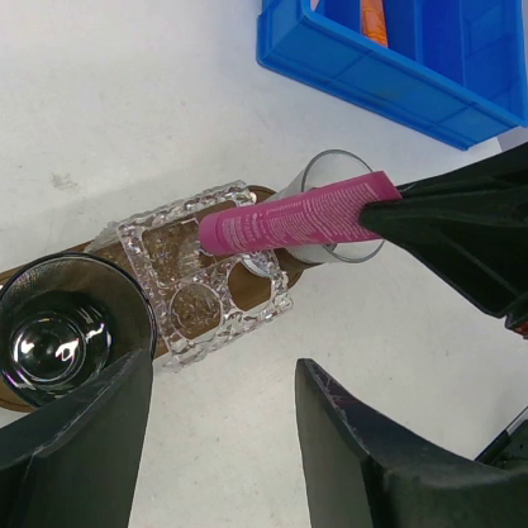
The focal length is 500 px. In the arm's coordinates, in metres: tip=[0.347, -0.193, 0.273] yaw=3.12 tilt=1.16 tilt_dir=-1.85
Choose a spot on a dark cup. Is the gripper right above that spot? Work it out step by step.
Dark cup: pixel (70, 313)
Going straight down, the gripper lands at: (56, 392)
Error right in the image ≈ -0.012 m (as if seen from straight overhead; perspective puts the point's pixel right of the landing spot)
Error up in the image ≈ 0.044 m
Image right, in the arm's axes = (cos(yaw), sin(yaw)) = (cos(3.12), sin(3.12)) = (-1.000, 0.022)
Image up, in the arm's axes = (-sin(yaw), cos(yaw)) = (-0.022, -1.000)
Move = error right * image right + error up * image up = -0.012 * (-1.000, 0.022) + 0.044 * (-0.022, -1.000) = (0.011, -0.044) m
Target = tip + move = (0.347, -0.193) + (0.011, -0.044) = (0.358, -0.237) m
Length of the move = sqrt(0.011^2 + (-0.044)^2) = 0.045 m
Lined up (within 0.02 m)? 0.045 >= 0.02, so no
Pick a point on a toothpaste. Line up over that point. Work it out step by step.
Toothpaste: pixel (320, 215)
Going straight down, the gripper lands at: (56, 392)
Error right in the image ≈ 0.083 m
Error up in the image ≈ 0.085 m
Image right, in the arm's axes = (cos(yaw), sin(yaw)) = (cos(3.12), sin(3.12)) = (-1.000, 0.022)
Image up, in the arm's axes = (-sin(yaw), cos(yaw)) = (-0.022, -1.000)
Move = error right * image right + error up * image up = 0.083 * (-1.000, 0.022) + 0.085 * (-0.022, -1.000) = (-0.085, -0.083) m
Target = tip + move = (0.347, -0.193) + (-0.085, -0.083) = (0.262, -0.276) m
Length of the move = sqrt((-0.085)^2 + (-0.083)^2) = 0.119 m
Lined up before the move (within 0.02 m)? 0.119 >= 0.02, so no
